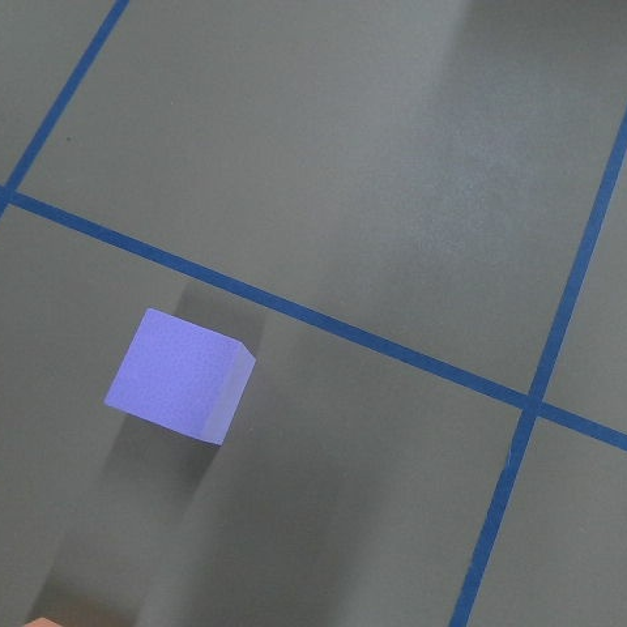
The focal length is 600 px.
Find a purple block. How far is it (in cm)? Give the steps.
Position in the image: (183, 375)
Opposite edges: (126, 355), (239, 398)
Span in pixels = √((239 − 126)² + (398 − 355)²) = 121 px
Real span ≈ 7.7 cm
Distance = focal length × real span ÷ span in pixels = 600 × 7.7 ÷ 121 = 38.2 cm
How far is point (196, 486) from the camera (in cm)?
39.4
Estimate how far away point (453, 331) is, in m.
0.417
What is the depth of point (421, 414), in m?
0.404
